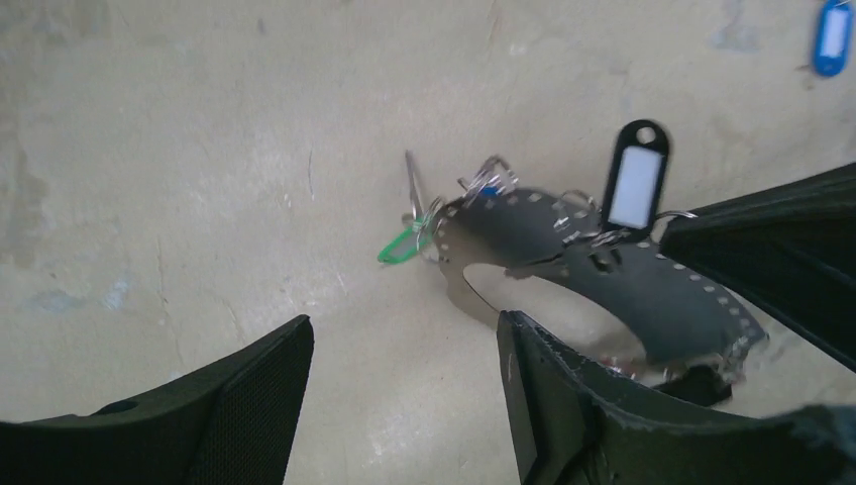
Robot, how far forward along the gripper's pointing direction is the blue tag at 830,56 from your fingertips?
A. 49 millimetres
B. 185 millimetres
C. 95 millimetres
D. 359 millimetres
B
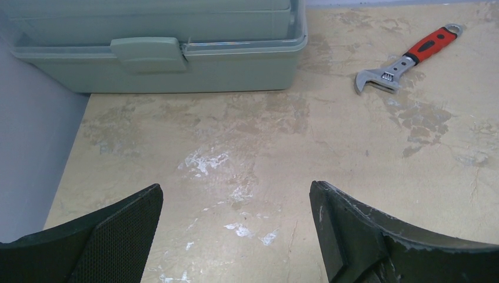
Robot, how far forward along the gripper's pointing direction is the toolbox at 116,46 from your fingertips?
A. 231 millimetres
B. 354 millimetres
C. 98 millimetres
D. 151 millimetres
A
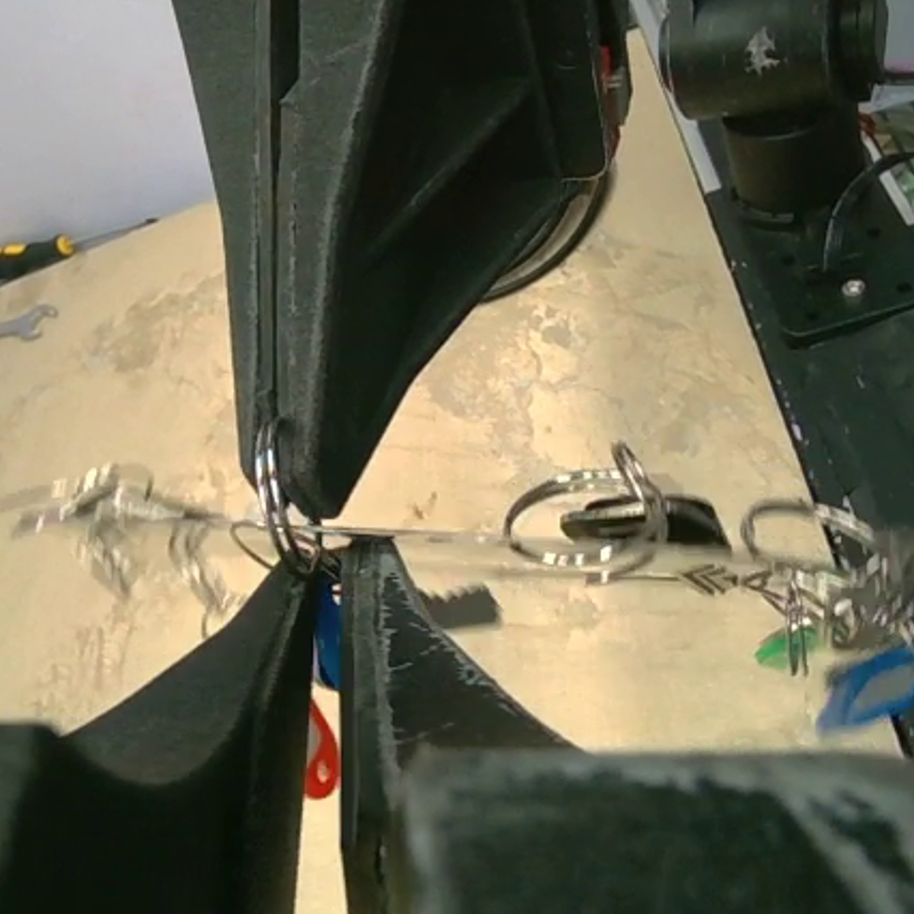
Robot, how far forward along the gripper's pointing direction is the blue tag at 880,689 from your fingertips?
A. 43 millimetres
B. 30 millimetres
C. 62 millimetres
C
